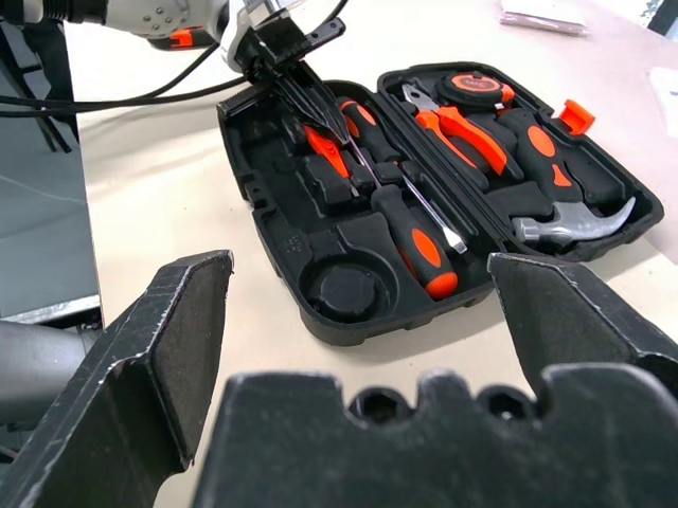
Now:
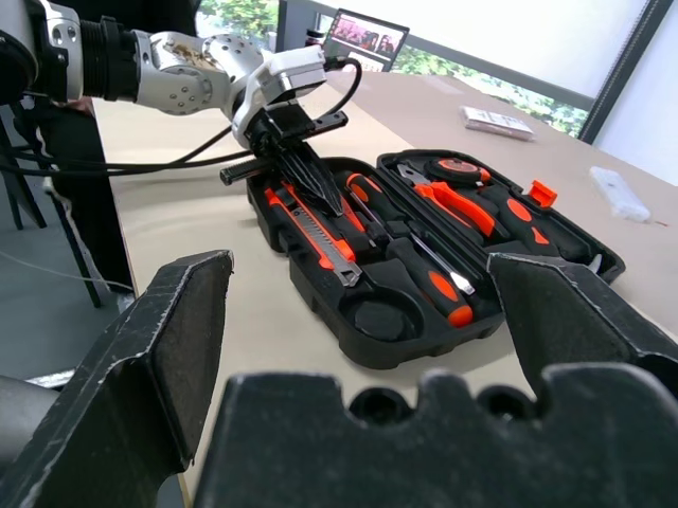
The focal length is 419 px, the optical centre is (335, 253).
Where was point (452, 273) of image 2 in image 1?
[445, 227]
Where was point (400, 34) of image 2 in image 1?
out of view
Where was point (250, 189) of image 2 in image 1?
[225, 131]
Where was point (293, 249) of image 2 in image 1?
[259, 206]
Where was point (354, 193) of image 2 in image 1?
[346, 126]
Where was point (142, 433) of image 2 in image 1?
on the gripper
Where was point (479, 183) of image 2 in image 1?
[499, 106]
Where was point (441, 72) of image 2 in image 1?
out of view
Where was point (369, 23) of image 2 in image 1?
out of view
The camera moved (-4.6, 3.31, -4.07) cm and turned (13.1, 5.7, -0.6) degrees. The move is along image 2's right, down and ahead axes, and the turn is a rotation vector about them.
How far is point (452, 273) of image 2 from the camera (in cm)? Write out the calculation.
Match in image 1: (445, 227)
Lens distortion: small
With the camera's turn undone = (445, 227) rotated by (-13.1, -5.7, 0.6) degrees = (402, 324)
Shift in y = 324 - 273 = 51 px
Pixels from centre = 324 - 253 = 71 px
Depth = (focal length · move down - pixels from centre · move ahead) / shift = (419 · 3.31 - 71 · (-4.07)) / 51 = (1386.89 - (-288.97)) / 51 = 1675.86 / 51 = 32.9 cm
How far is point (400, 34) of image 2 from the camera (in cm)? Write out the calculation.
Match in image 1: out of view, so can't triangulate
Depth by eye ≈ 105.6 cm
